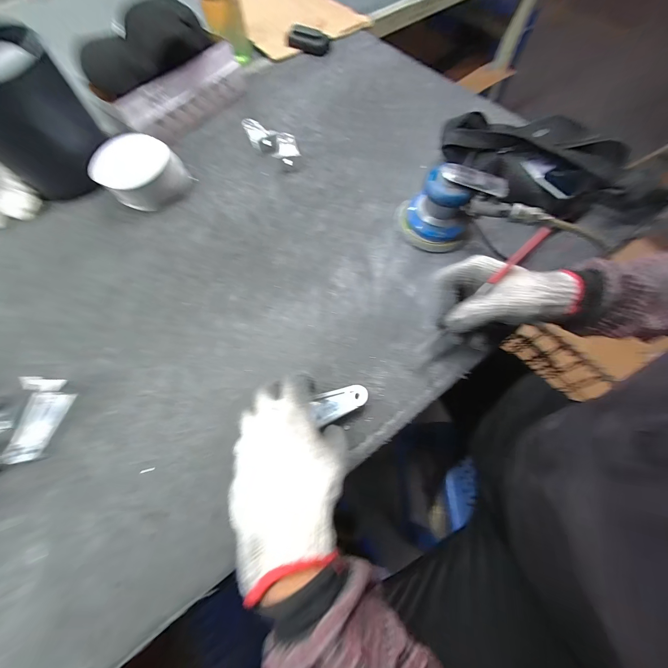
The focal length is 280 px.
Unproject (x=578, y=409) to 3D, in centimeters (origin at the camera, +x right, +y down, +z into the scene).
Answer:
(26.0, 8.0, 30.0)

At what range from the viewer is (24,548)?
30.3 cm

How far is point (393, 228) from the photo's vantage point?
464 millimetres

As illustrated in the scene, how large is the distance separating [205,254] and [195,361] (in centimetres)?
18.3

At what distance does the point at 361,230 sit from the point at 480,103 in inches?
17.03

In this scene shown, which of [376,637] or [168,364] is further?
[168,364]

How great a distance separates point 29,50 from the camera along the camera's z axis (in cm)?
43.4

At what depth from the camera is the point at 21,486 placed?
32.4 centimetres

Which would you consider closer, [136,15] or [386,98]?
[136,15]

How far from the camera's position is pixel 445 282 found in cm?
31.0

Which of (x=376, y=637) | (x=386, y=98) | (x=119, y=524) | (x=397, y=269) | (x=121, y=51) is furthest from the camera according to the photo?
(x=386, y=98)

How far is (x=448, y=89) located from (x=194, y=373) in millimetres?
790

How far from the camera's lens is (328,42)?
0.686 metres

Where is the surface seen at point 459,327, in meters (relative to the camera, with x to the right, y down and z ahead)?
(0.134, -0.007, 0.302)

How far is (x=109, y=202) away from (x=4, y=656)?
600 millimetres

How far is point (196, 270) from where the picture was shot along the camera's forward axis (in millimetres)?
443

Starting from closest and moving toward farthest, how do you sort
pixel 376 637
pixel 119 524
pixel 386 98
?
1. pixel 376 637
2. pixel 119 524
3. pixel 386 98

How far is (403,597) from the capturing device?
0.318 meters

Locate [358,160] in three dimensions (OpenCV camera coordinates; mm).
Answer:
(47, -328, 532)

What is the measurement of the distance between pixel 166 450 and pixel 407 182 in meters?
0.559

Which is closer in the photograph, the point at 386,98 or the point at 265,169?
the point at 265,169

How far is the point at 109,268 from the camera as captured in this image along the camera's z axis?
0.451 metres

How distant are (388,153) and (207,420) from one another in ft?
1.821
